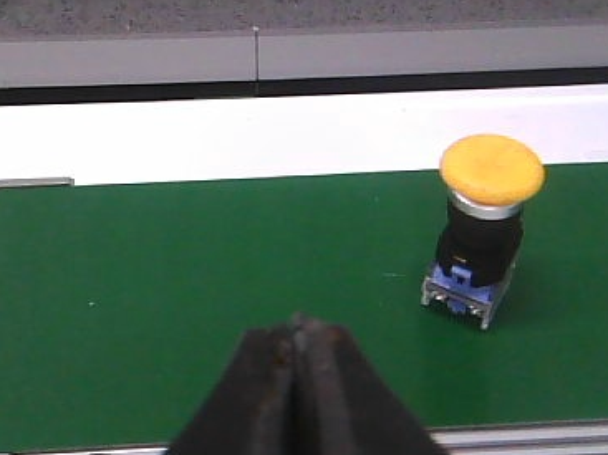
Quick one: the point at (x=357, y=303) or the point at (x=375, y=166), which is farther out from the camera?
point at (x=375, y=166)
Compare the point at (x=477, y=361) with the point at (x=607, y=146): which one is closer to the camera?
point at (x=477, y=361)
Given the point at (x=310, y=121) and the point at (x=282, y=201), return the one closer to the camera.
point at (x=282, y=201)
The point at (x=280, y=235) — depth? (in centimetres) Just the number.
38.4
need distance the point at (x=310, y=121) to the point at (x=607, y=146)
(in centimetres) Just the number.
19.7
